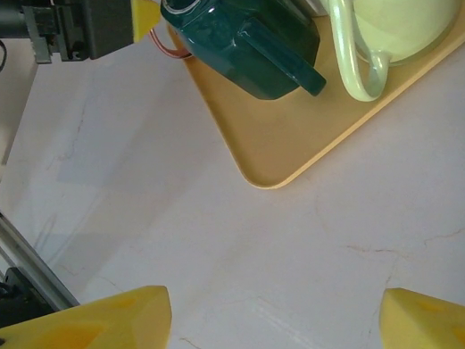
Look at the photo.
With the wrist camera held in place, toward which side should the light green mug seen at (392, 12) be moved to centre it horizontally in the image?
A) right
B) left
B)
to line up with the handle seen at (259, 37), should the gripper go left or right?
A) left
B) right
A)
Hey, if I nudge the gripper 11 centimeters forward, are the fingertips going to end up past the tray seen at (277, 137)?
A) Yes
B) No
B)
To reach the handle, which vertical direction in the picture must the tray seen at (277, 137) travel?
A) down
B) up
B)
